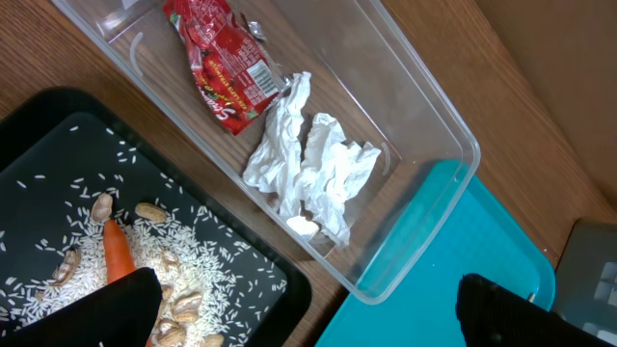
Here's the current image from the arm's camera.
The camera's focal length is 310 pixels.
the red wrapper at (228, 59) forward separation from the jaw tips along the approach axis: 22.7 centimetres.
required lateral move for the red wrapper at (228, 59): Left.
